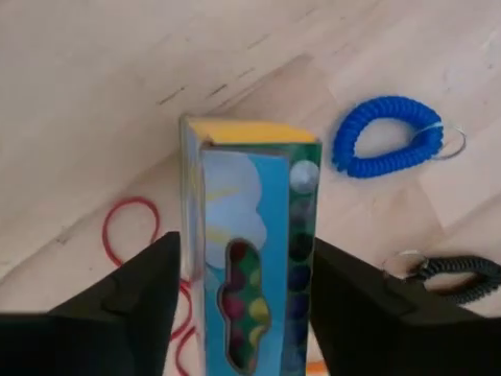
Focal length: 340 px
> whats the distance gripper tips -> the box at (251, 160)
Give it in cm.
4.7 centimetres
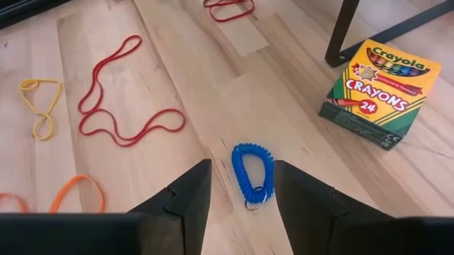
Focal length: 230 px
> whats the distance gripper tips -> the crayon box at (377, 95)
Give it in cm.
17.3 centimetres
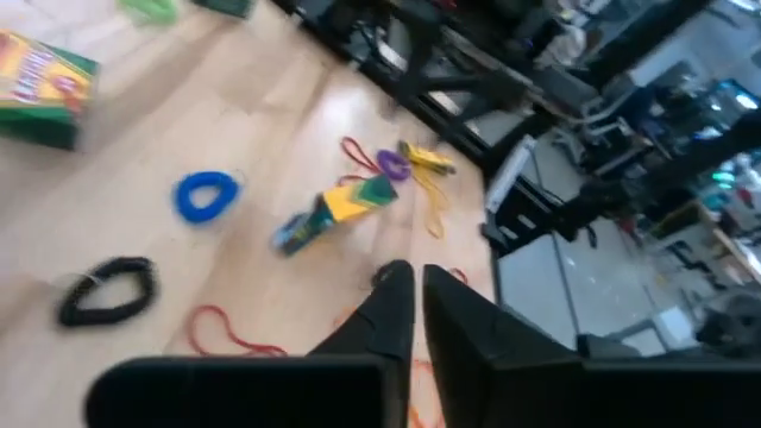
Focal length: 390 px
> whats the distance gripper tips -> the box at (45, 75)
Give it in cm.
30.9 centimetres
